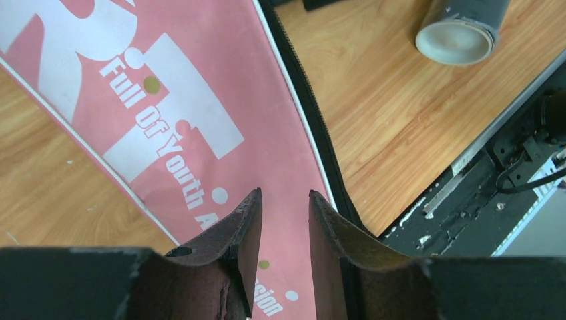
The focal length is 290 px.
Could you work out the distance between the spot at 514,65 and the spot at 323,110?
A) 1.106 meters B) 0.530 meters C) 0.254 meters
C)
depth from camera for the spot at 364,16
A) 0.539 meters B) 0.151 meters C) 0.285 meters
C)
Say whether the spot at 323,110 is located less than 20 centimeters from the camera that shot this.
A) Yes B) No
B)
